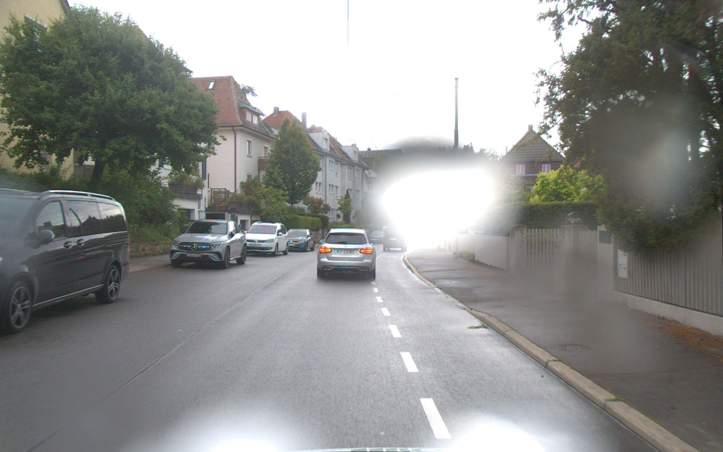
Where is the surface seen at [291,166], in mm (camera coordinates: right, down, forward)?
(-7003, -4891, 55916)

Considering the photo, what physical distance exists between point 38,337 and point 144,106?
14379 mm

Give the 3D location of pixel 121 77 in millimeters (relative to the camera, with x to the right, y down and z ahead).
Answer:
(-8840, -4985, 21898)

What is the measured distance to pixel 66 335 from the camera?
784 cm

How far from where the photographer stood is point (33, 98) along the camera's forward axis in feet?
68.8

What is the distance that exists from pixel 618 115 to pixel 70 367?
9280mm

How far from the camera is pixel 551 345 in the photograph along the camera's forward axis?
23.7ft

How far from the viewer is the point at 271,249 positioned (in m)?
30.6

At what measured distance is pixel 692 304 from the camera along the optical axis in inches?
335

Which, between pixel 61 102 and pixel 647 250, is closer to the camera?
pixel 647 250

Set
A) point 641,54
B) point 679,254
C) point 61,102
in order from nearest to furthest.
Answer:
1. point 641,54
2. point 679,254
3. point 61,102

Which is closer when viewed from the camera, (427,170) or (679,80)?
(679,80)

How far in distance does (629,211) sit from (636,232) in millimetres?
331

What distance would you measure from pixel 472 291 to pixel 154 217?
2004 centimetres

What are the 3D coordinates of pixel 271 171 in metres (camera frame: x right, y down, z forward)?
(-8.61, -4.37, 54.76)

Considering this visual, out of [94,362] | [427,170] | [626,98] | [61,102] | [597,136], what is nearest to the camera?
[94,362]

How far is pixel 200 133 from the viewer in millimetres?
24068

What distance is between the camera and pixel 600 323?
27.9ft

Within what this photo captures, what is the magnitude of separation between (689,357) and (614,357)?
78cm

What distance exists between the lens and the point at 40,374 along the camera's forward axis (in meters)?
5.90

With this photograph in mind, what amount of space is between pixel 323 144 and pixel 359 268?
58.1 meters

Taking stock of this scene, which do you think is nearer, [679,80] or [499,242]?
[679,80]

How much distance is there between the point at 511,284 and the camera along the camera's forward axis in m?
15.0
